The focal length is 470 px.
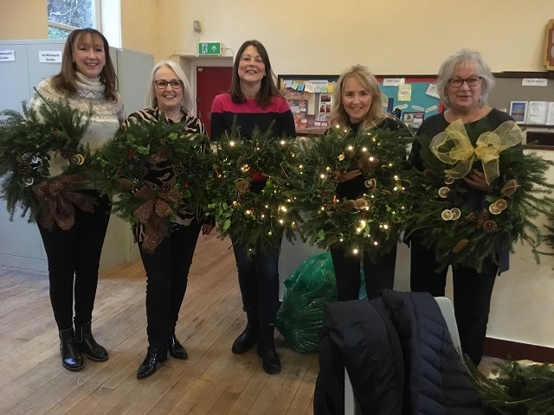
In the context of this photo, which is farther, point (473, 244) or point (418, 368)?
point (473, 244)

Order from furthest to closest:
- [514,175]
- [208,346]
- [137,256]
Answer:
1. [137,256]
2. [208,346]
3. [514,175]

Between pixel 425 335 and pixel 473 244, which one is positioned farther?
pixel 473 244

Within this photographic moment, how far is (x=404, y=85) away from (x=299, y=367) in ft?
11.9

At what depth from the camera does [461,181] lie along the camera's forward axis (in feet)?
5.93

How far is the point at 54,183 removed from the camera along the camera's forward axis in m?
1.99

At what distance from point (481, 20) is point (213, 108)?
3731mm

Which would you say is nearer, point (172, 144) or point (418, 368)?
point (418, 368)

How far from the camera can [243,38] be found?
5.62 m

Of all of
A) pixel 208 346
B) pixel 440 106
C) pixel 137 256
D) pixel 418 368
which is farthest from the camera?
pixel 440 106

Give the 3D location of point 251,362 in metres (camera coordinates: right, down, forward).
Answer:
(-0.13, 0.79, 2.42)

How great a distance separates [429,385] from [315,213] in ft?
3.16

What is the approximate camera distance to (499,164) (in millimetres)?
1705

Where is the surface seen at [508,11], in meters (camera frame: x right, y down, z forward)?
(2.29, -1.94, 4.67)

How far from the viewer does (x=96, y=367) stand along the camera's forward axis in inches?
92.6

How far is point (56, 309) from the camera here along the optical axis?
7.50 feet

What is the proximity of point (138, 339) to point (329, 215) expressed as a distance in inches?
56.4

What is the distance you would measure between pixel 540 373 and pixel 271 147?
1281mm

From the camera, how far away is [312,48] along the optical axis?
211 inches

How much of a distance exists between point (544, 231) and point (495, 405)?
58.6 inches

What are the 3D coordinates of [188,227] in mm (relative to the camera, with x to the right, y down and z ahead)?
(-413, 95, 2199)

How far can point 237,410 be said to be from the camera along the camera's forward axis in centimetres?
204

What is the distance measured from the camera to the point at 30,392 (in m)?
2.14
